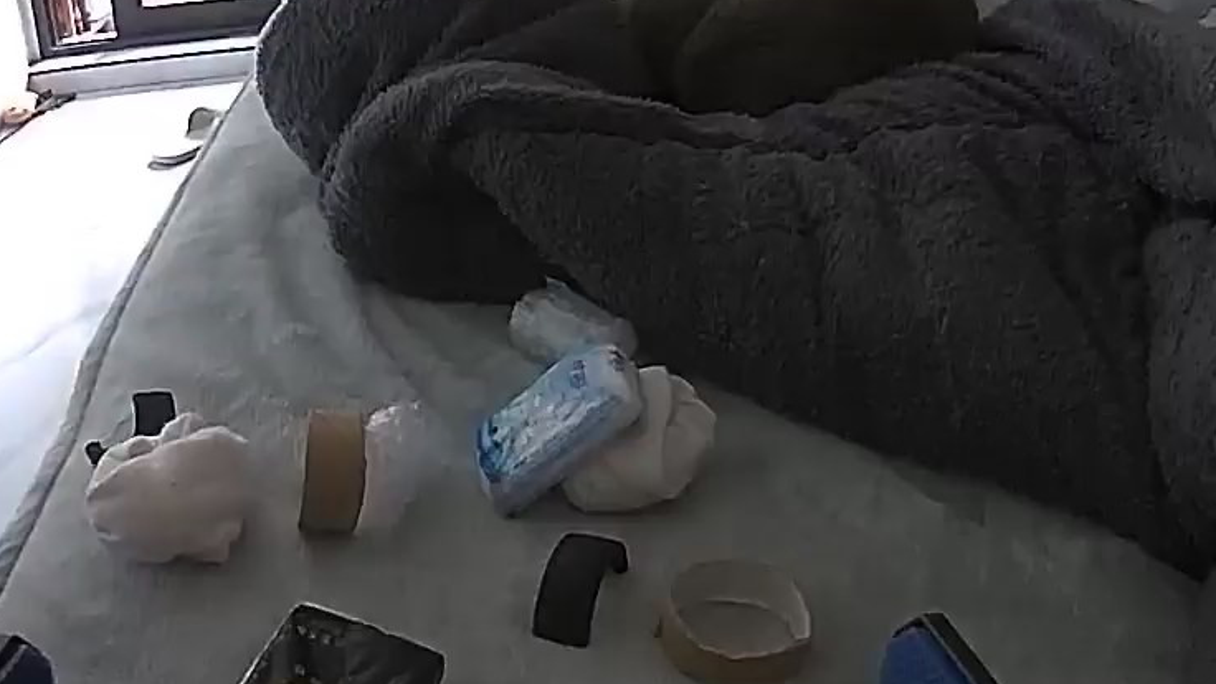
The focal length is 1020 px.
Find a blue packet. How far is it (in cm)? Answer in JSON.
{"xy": [582, 405], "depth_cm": 38.7}
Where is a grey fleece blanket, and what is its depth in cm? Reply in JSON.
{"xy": [1142, 271], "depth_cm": 41.7}
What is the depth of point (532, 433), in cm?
40.2
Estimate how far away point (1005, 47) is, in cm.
53.3
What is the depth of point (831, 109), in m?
0.53
